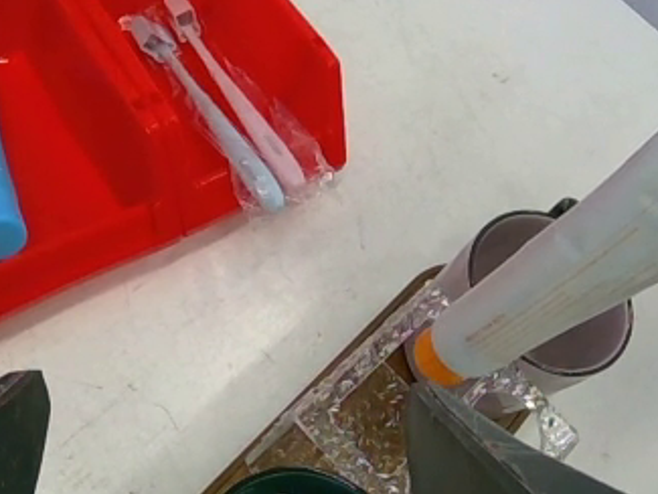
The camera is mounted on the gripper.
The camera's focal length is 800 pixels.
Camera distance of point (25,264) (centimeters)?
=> 37.3 cm
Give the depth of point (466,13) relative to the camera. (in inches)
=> 25.6 in
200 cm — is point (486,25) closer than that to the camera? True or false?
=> True
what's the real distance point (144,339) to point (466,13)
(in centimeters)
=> 38.3 cm
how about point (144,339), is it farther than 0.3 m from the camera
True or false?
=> True
